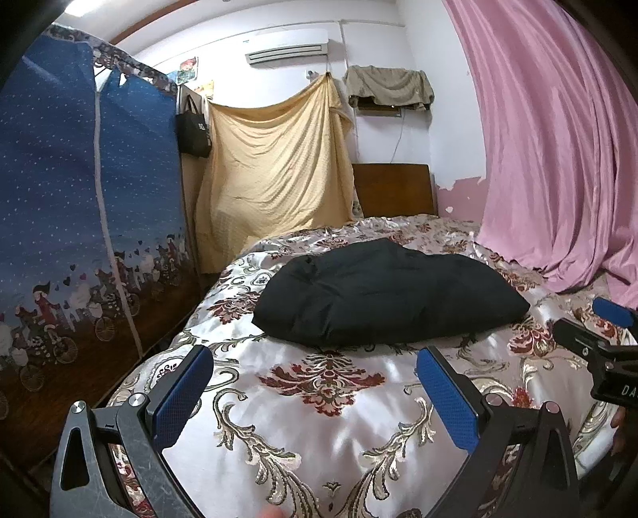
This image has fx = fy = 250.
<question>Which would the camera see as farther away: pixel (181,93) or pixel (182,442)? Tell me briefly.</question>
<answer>Pixel (181,93) is further away.</answer>
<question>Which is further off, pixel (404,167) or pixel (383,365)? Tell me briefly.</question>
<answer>Probably pixel (404,167).</answer>
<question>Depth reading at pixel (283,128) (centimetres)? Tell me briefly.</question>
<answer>Roughly 170.8 cm.</answer>
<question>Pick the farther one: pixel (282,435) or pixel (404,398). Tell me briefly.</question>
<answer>Pixel (404,398) is deeper.</answer>
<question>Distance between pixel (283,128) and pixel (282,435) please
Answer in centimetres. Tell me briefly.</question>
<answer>Approximately 205.6 cm.</answer>
